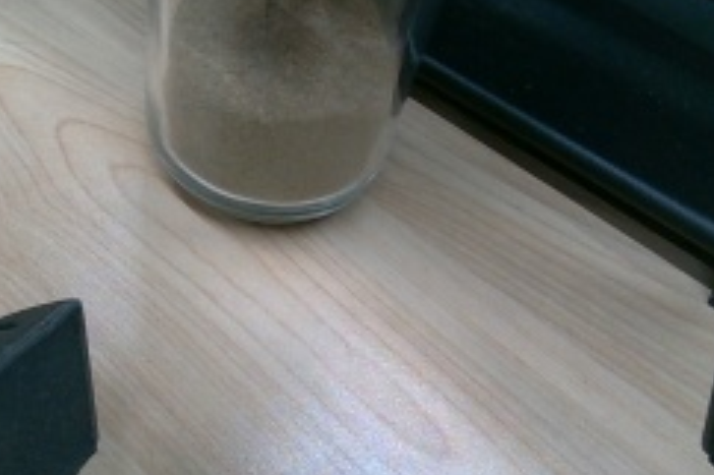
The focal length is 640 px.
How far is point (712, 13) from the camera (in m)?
0.29
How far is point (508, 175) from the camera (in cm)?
19.4
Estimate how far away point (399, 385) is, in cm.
13.6
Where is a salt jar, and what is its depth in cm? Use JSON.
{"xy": [293, 4], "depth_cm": 11.4}
